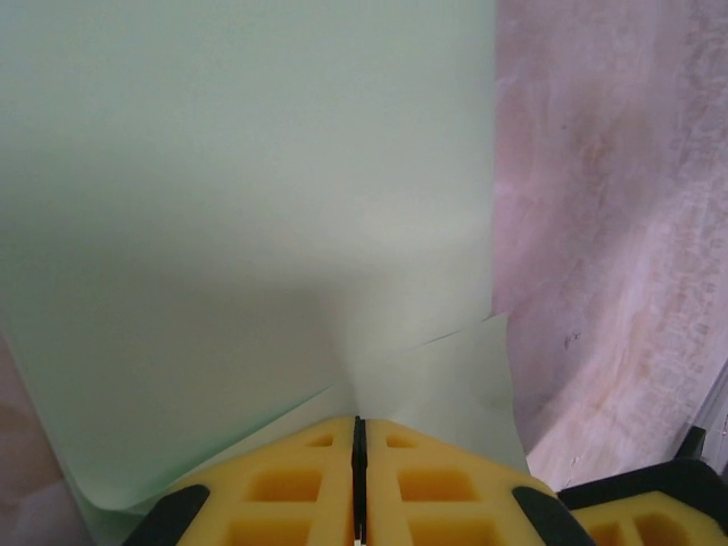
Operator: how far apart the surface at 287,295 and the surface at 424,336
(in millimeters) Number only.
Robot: 41
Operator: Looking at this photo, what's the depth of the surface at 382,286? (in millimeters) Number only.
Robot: 92
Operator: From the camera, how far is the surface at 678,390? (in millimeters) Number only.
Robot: 339
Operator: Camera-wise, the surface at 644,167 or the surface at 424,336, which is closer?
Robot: surface at 424,336
